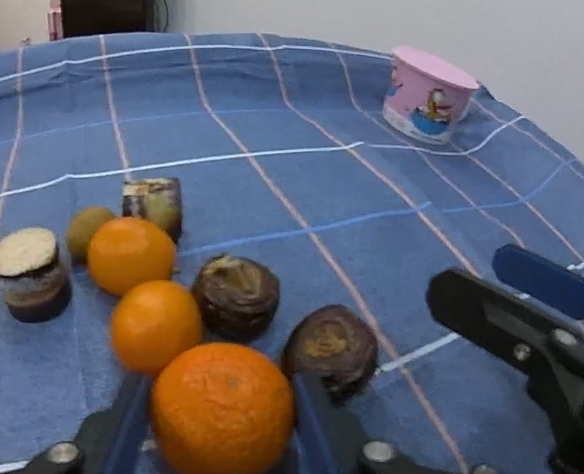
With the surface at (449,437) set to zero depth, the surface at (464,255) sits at 10 cm.
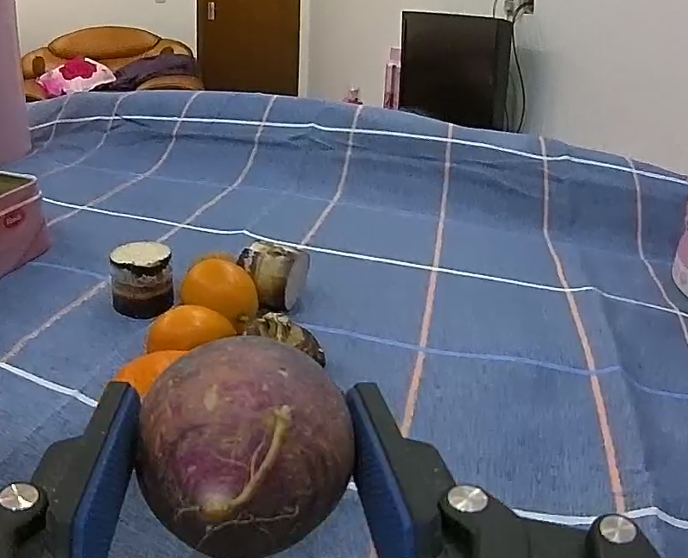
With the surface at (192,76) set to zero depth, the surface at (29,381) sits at -319 cm.
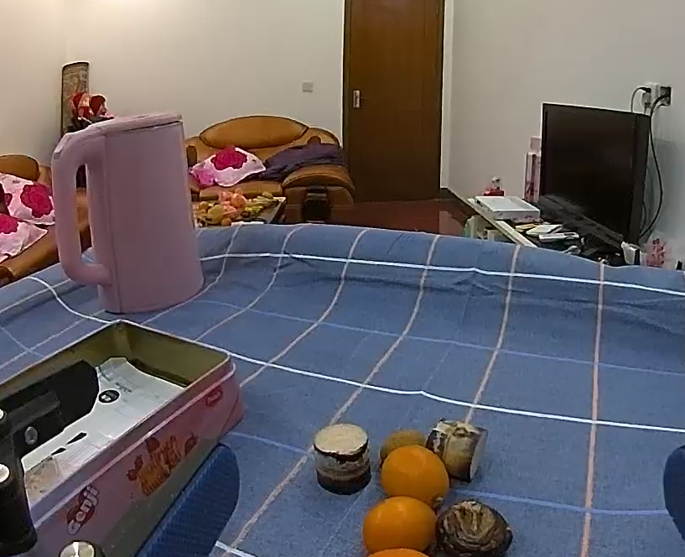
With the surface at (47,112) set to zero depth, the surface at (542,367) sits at -339 cm.
